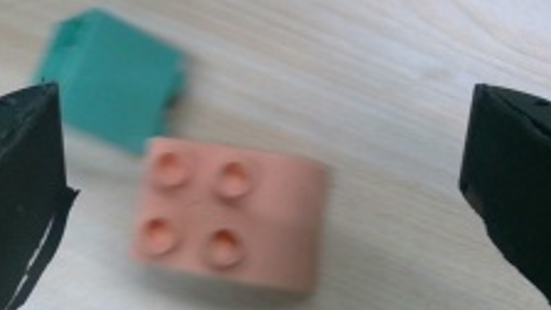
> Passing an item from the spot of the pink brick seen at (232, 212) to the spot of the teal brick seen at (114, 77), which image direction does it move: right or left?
left
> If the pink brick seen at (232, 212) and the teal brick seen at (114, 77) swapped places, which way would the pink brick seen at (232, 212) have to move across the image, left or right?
left
